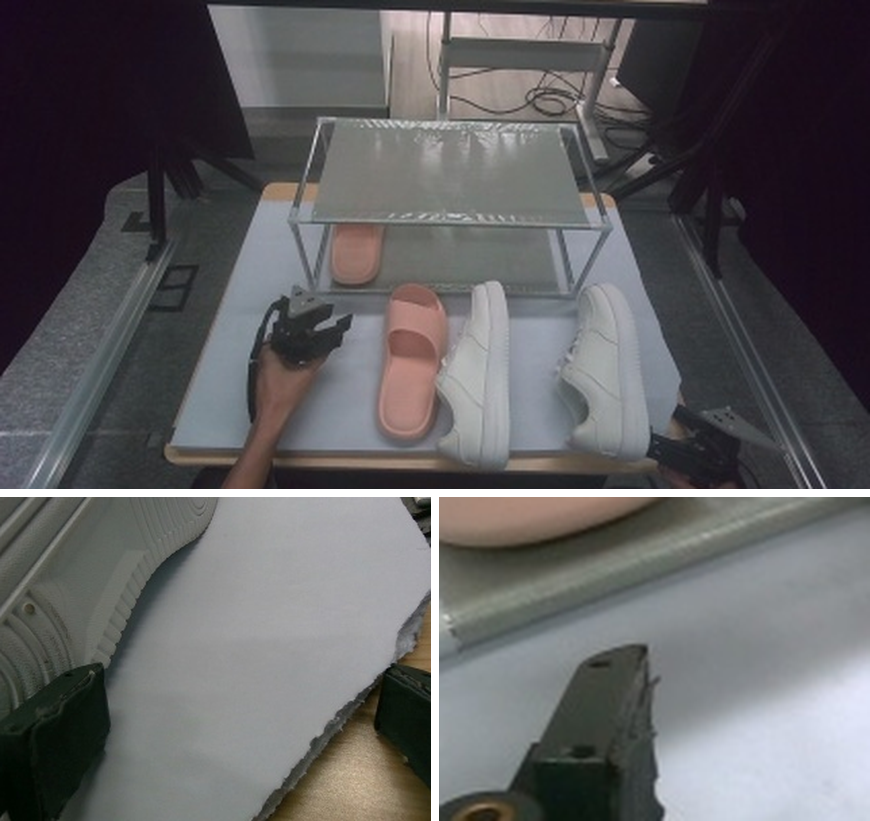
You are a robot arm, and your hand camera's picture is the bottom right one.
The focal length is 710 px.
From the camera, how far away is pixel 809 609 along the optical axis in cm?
17.5

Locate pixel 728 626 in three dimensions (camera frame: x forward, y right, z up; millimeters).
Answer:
(172, 18, 8)

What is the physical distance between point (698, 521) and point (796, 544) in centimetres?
2.8

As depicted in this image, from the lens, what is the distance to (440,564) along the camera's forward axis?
0.182 meters

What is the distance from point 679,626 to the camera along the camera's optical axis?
0.173 m

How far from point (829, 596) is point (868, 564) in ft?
0.055

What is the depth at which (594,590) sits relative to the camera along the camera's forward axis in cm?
17.5

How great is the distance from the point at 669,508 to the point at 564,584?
0.037 meters

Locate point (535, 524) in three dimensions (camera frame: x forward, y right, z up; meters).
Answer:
(0.166, -0.026, 0.030)

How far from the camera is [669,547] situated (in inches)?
7.05

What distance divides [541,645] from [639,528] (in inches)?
1.58

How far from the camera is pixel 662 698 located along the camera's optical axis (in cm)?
16.0

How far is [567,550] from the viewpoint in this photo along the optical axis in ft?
0.590

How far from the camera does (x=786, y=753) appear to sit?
0.493 ft

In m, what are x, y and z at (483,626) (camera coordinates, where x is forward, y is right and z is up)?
(0.168, -0.039, 0.007)

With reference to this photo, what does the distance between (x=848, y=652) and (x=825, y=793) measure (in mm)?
38

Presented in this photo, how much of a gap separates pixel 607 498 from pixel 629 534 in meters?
0.015

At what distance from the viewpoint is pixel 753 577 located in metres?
0.182
